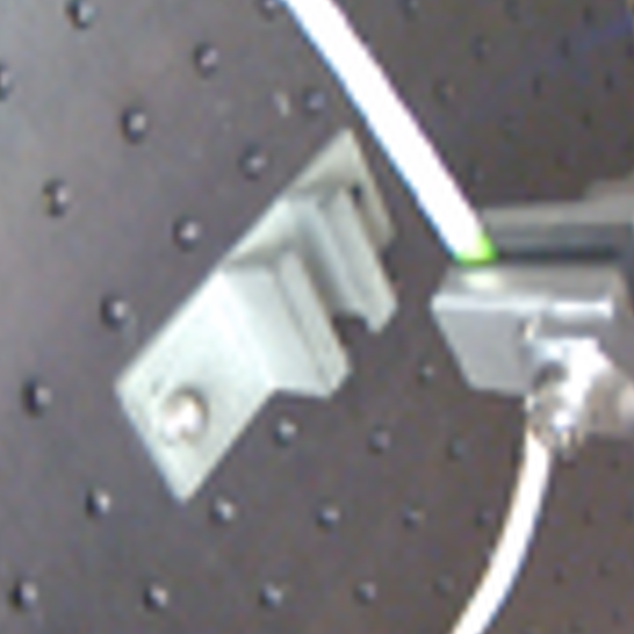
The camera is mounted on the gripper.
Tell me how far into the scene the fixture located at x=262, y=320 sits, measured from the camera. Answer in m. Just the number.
0.184
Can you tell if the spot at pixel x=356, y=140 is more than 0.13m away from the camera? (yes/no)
yes
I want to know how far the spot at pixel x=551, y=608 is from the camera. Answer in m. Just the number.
0.279
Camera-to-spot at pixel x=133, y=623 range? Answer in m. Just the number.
0.176
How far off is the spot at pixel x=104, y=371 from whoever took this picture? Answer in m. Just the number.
0.172
